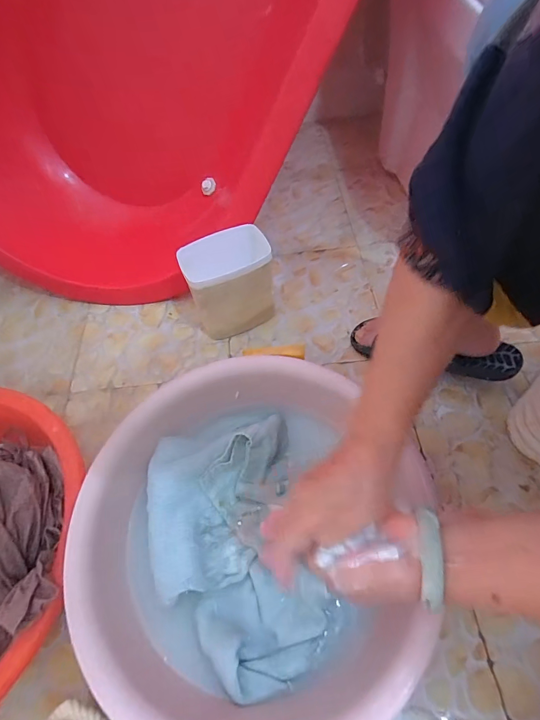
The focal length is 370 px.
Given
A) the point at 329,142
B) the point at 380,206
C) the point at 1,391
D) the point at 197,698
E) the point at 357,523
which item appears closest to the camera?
the point at 357,523

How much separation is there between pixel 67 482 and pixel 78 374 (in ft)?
0.89

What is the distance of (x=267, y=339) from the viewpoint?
2.282 ft

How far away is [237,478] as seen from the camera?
482 millimetres

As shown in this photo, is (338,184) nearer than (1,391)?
No

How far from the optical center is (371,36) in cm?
79.7

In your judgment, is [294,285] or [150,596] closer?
[150,596]

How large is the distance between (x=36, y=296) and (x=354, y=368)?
675 mm

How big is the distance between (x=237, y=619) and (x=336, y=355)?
1.395 ft

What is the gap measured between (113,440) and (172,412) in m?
0.08

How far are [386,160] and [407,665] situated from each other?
3.322 ft

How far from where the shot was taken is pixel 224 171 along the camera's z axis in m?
0.78

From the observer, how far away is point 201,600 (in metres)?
0.42

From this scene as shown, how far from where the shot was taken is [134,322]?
28.86 inches

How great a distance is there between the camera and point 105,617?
0.39 meters

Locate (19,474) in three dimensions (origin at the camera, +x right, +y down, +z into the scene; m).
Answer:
(-0.298, 0.135, 0.439)

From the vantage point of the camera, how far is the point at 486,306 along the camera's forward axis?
0.27m

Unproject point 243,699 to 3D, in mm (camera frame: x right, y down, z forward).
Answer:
(-27, 341, 374)

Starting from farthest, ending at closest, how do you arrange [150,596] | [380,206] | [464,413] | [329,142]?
[329,142] → [380,206] → [464,413] → [150,596]

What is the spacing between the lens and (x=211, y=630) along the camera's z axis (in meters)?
0.40

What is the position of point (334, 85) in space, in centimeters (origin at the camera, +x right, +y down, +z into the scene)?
(15.7, -66.5, 87.1)

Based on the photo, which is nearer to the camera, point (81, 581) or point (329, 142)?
point (81, 581)

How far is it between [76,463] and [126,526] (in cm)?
10.1
